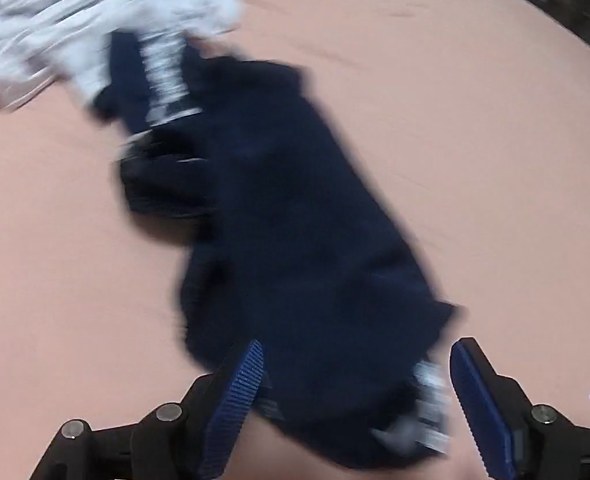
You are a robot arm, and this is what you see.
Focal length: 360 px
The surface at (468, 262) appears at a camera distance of 8.8 inches.
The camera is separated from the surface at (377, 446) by 5.8 inches.
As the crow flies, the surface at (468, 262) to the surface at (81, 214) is 9.9 inches.
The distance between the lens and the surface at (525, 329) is 8.2 inches.
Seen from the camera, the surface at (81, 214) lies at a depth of 7.2 inches.
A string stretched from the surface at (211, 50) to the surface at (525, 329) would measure 13.1 inches.
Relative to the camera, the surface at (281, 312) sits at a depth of 6.4 inches.
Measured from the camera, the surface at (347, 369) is 6.0 inches away.
